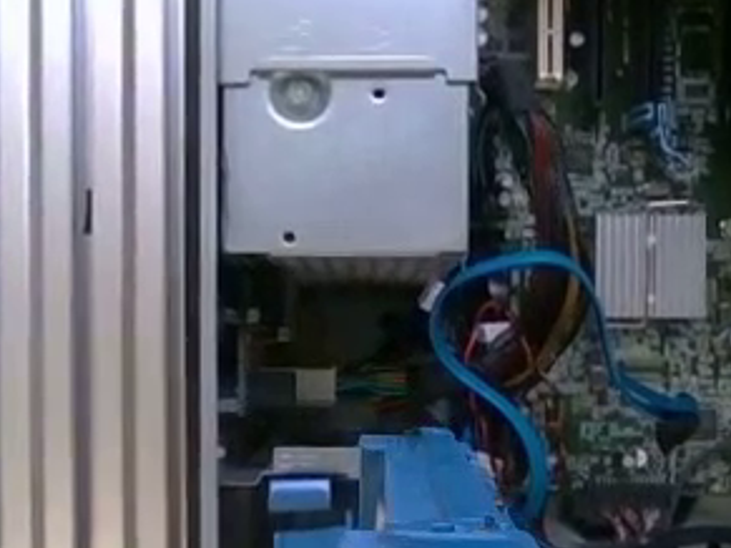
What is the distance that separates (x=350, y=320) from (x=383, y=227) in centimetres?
14.3

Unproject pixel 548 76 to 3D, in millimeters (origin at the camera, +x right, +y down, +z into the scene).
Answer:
(70, -75, 394)

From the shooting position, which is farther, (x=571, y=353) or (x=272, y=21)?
(x=571, y=353)

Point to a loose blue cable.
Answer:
(448, 333)

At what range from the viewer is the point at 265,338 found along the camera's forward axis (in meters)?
0.293

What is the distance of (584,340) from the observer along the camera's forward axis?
0.400m

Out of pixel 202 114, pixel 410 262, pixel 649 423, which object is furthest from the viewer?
pixel 649 423

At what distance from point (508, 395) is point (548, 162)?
8.2cm

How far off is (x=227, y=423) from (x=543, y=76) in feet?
0.651

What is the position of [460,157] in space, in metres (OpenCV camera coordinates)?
(0.024, -0.029, 0.258)

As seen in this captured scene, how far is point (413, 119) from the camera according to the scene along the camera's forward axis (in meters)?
0.258

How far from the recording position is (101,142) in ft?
1.354

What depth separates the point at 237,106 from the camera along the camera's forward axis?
0.257m

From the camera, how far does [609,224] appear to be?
15.69 inches

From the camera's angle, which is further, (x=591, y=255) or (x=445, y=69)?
(x=591, y=255)

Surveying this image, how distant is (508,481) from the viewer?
0.342 meters

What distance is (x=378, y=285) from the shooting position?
14.68 inches

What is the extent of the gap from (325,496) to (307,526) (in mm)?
12
